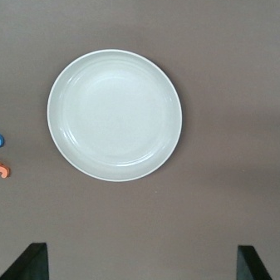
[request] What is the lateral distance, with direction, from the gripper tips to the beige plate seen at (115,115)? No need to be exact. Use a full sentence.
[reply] The TCP must translate sideways to align with the beige plate seen at (115,115), by 64 mm to the left.
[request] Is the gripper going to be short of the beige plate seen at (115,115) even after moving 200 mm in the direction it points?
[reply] yes
